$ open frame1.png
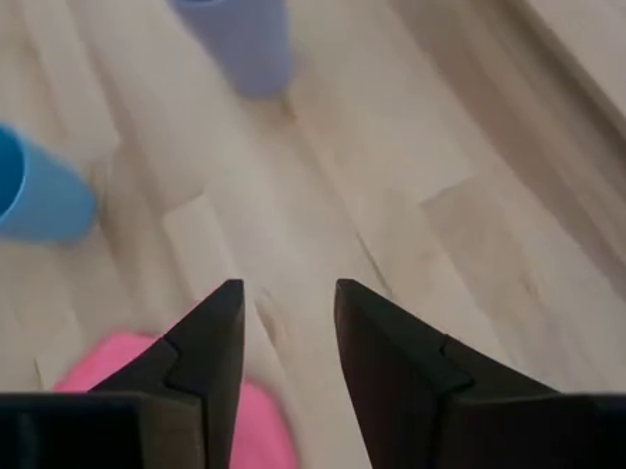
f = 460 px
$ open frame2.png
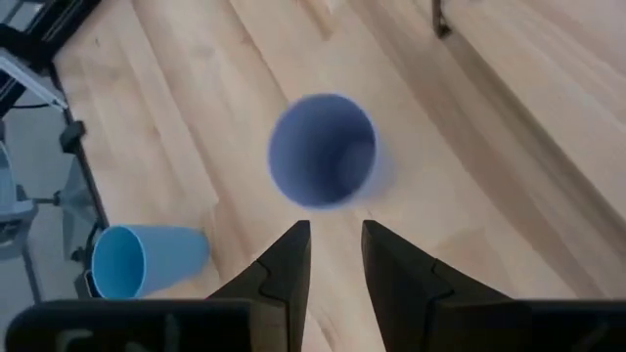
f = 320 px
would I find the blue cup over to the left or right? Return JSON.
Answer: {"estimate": "left"}
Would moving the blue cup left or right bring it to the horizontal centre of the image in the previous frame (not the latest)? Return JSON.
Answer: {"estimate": "right"}
